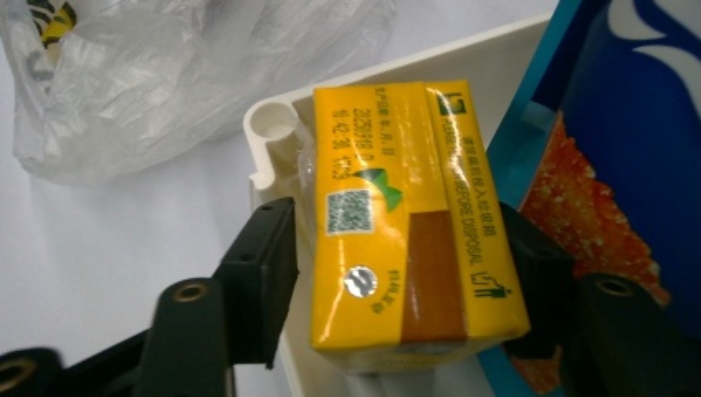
What's the depth to the white tray at (273, 131) in cm? Answer: 12.6 centimetres.
camera to the yellow drink carton at (389, 215) distance pls
Answer in cm. Answer: 7.0 centimetres.
Is the surface at (40, 108) further away from the camera than the surface at (387, 243)? True or false? Answer: True.
I'd like the distance from the camera to the surface at (334, 320). Answer in cm. Answer: 6.7 centimetres.
